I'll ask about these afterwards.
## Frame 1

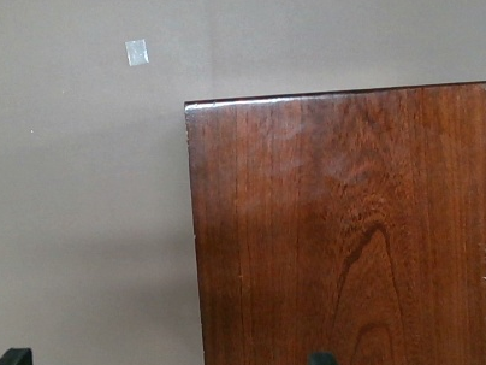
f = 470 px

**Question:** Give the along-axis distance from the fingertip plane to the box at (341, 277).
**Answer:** ~9.2 inches

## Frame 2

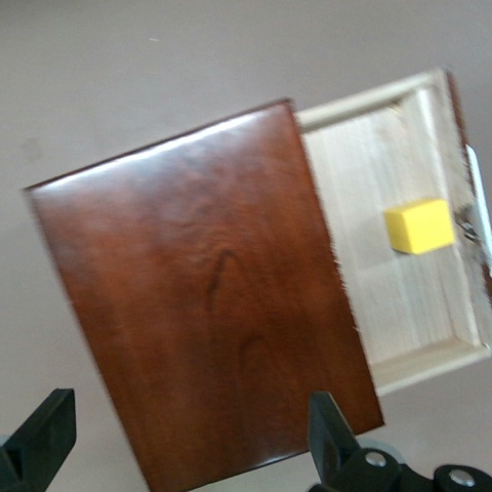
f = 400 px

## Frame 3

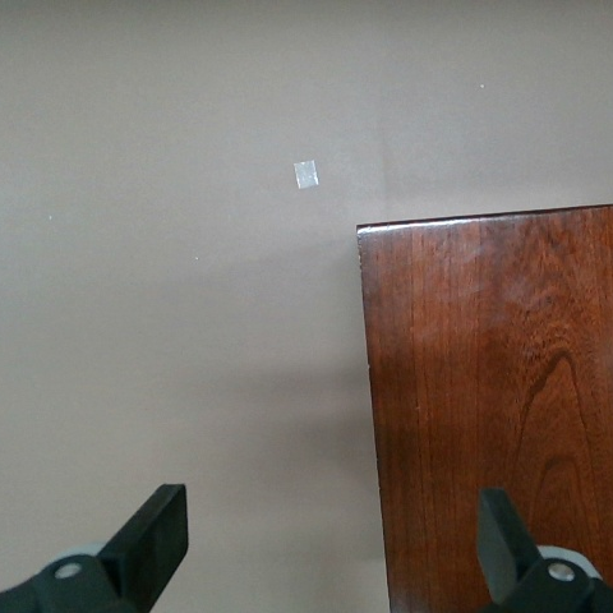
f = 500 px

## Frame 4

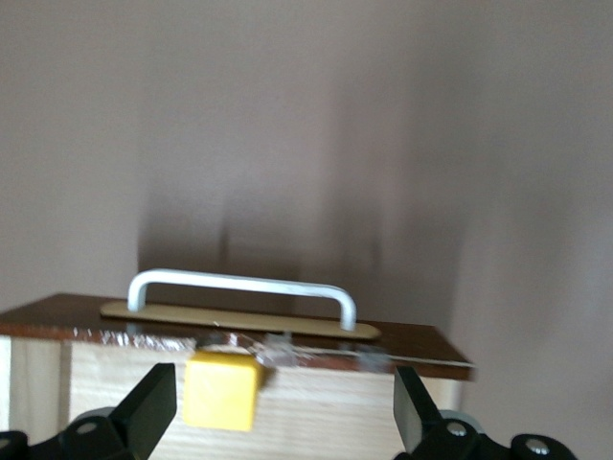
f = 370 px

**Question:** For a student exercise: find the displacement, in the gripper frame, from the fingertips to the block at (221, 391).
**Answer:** left: 2.1 inches, down: 2.3 inches, forward: 3.8 inches

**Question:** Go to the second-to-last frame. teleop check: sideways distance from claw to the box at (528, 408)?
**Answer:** right: 5.6 inches

